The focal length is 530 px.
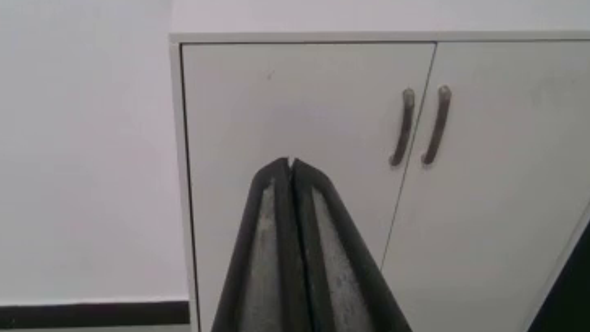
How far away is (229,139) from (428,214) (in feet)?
0.827

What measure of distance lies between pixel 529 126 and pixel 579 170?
0.097 m

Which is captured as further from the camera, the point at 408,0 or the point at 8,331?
the point at 8,331

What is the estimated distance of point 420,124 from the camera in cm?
54.4

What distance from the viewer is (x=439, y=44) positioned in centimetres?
49.6

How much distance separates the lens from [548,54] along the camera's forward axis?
521 millimetres

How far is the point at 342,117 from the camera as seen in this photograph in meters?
0.523

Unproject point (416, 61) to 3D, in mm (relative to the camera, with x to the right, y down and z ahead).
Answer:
(108, -94, 501)

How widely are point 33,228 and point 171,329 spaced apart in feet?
1.117

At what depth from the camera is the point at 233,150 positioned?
520mm

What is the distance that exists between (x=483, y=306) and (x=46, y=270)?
74.8cm

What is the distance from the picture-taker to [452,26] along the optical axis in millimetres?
496

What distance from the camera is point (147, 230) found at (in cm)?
92.0

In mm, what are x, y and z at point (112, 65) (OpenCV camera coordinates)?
(-256, -140, 736)

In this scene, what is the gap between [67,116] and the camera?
2.527 ft

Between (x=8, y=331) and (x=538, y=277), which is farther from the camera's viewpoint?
(x=8, y=331)

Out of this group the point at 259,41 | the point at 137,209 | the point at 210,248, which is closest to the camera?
the point at 259,41

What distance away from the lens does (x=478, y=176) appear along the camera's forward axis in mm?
598

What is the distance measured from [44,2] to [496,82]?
54.9cm

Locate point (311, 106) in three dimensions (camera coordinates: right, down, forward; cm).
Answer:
(1.4, -5.5, 50.9)

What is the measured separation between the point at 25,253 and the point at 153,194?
0.895 ft

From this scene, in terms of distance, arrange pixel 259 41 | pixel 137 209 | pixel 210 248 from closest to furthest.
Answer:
pixel 259 41
pixel 210 248
pixel 137 209

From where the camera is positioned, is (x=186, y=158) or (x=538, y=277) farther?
(x=538, y=277)
